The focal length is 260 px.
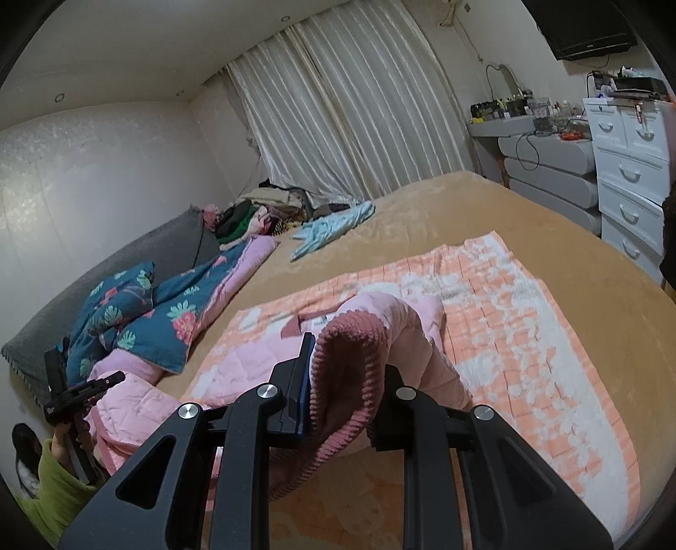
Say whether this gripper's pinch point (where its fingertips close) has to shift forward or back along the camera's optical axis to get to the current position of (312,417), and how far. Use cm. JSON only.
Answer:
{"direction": "back", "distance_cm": 5.4}

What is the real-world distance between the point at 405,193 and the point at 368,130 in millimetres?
1363

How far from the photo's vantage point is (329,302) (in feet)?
2.508

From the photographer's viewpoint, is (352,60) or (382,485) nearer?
(382,485)

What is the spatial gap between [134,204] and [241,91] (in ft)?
5.773

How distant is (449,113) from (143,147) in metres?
3.180

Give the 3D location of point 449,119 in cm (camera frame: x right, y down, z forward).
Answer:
(119.5, -166.4, 216.3)

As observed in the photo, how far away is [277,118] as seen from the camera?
7.956ft

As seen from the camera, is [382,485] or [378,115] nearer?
[382,485]

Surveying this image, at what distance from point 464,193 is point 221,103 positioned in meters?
3.084

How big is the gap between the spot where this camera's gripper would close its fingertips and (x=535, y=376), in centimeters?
34.0

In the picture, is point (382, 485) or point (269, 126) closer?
point (382, 485)

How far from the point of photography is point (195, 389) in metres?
0.658

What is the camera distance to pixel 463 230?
2.520 feet

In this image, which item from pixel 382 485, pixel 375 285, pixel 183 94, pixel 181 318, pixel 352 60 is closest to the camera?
pixel 382 485

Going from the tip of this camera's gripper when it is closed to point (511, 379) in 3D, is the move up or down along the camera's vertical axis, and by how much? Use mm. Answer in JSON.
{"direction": "down", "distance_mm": 111}

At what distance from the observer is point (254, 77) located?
86.28 inches

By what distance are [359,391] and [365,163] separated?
284.8 centimetres

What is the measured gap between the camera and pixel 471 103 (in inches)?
81.03

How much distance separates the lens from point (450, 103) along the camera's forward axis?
2069 millimetres

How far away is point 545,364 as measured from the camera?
0.278 meters

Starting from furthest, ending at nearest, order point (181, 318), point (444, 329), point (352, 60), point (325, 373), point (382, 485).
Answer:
1. point (352, 60)
2. point (181, 318)
3. point (444, 329)
4. point (382, 485)
5. point (325, 373)

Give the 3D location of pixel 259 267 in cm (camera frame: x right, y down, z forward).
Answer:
(-46.0, -6.5, 150.9)

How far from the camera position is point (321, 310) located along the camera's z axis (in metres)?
0.698

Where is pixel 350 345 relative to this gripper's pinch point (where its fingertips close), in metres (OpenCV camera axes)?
(0.003, -0.016, -0.052)

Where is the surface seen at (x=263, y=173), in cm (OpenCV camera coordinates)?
(-86.8, -125.2, 284.2)

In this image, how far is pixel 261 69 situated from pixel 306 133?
101.2cm
